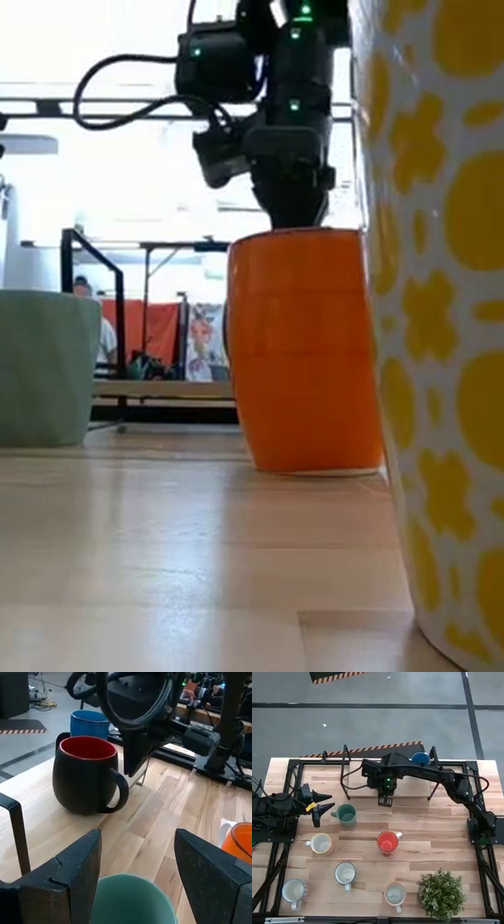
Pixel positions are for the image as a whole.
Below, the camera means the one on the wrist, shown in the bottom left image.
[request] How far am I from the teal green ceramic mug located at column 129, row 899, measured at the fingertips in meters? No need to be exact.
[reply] about 0.15 m
